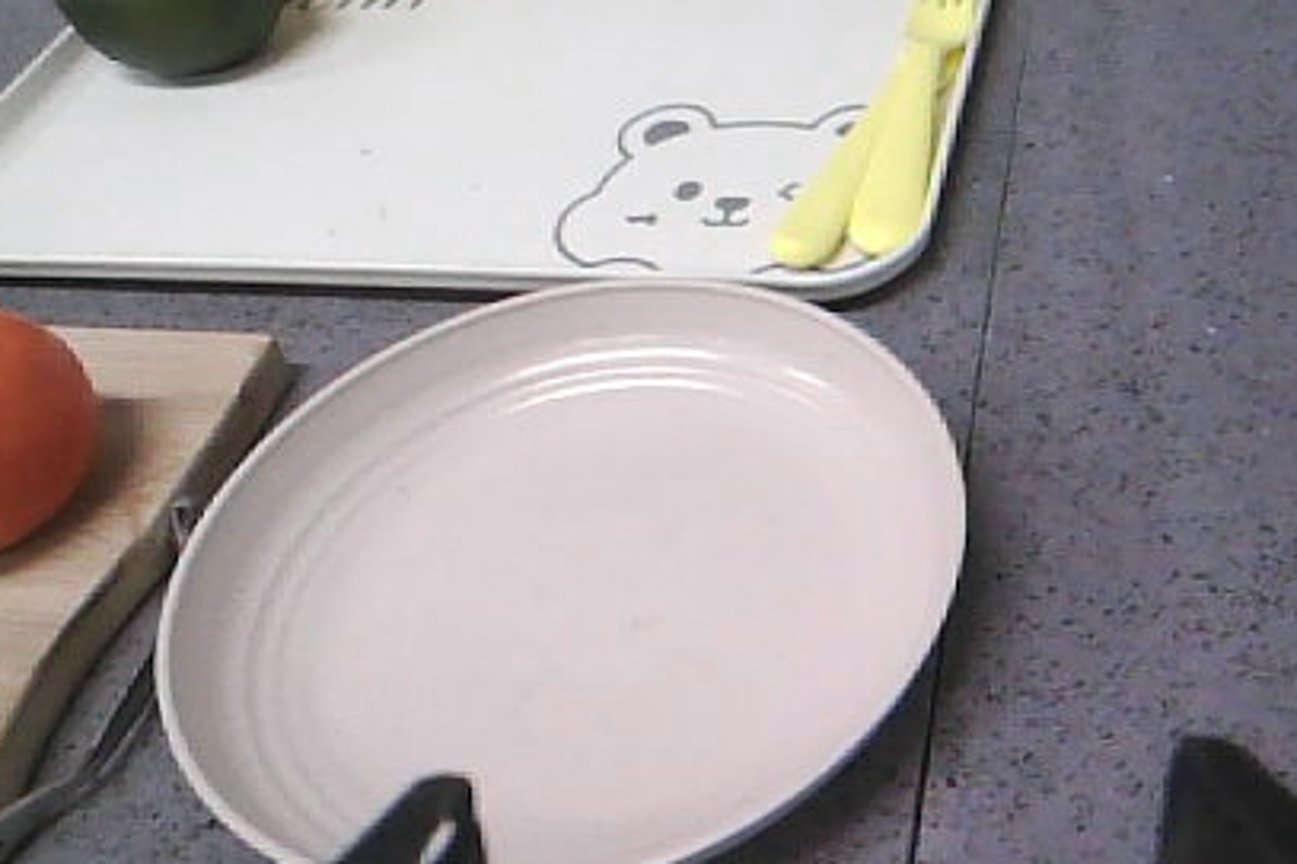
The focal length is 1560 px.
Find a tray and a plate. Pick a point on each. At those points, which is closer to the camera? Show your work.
Tray: at (460, 122), depth ≈ 57.8 cm
Plate: at (603, 553), depth ≈ 40.7 cm
Compare the depths: 40.7 < 57.8
Answer: plate
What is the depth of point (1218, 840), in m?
0.110
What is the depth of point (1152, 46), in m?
0.544
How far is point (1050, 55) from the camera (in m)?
0.551
